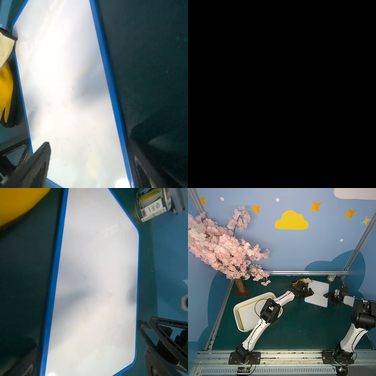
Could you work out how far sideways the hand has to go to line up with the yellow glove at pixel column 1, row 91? Should be 19.8 centimeters left.
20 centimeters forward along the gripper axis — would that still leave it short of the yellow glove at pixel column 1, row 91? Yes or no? No.
